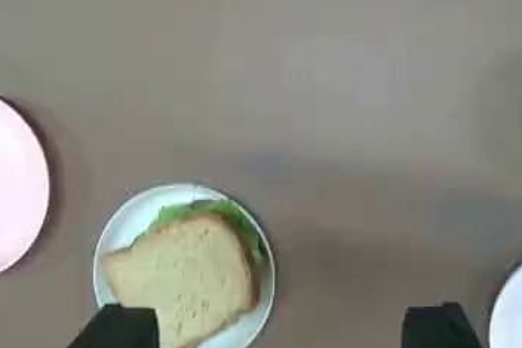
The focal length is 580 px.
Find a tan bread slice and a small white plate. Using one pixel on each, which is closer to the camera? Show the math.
Tan bread slice: pixel (186, 270), depth ≈ 51.4 cm
Small white plate: pixel (140, 211), depth ≈ 57.7 cm
Compare the depths: 51.4 < 57.7
Answer: tan bread slice
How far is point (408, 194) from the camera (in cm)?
56.0
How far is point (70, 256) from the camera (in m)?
0.599
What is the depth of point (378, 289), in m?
0.566
